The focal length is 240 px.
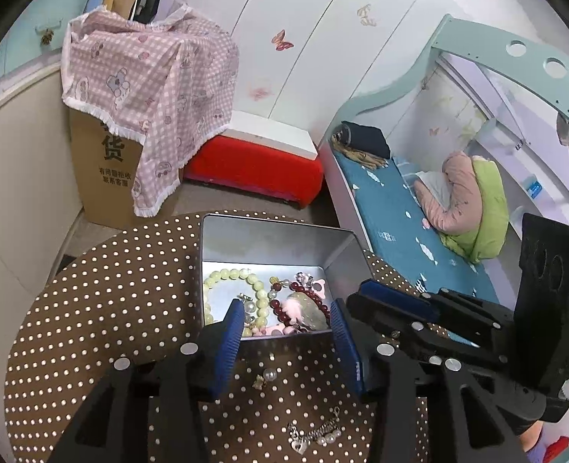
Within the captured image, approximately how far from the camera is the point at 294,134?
131.4 cm

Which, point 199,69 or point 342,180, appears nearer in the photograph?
point 199,69

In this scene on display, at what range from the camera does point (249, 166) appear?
120.9 cm

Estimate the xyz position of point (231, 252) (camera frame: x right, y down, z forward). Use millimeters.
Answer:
(-48, 19, 211)

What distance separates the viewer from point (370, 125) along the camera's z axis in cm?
139.8

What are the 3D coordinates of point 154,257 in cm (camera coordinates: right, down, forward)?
(-12.4, 2.3, 20.0)

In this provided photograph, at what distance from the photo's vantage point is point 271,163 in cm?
121.1

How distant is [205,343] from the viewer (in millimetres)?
79

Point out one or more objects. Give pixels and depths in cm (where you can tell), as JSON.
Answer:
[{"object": "round table", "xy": [98, 313], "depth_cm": 14.2}, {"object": "silver tin", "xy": [273, 237], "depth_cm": 20.5}, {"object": "bed", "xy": [409, 226], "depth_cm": 107.6}, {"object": "pearl earring", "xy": [266, 376], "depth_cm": 16.3}, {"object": "pale green bead bracelet", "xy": [231, 275]}, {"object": "red bench", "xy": [257, 169], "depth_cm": 123.0}]

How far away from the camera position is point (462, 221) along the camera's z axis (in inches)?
40.92

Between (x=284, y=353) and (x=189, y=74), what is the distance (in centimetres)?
73.9

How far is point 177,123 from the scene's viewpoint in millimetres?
604

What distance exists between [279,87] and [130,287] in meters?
1.38

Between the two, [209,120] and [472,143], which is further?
[472,143]

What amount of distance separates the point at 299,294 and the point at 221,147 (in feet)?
3.45

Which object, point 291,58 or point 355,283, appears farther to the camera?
point 291,58

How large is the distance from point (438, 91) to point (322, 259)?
5.557 ft

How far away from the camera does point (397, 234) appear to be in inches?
38.10
